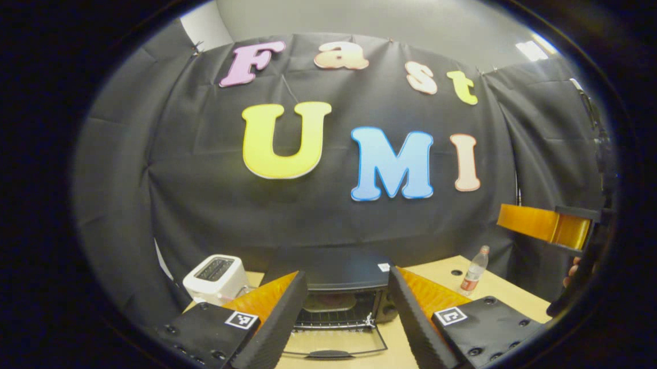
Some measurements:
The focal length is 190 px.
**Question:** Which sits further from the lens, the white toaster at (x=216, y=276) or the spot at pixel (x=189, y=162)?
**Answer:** spot at pixel (x=189, y=162)

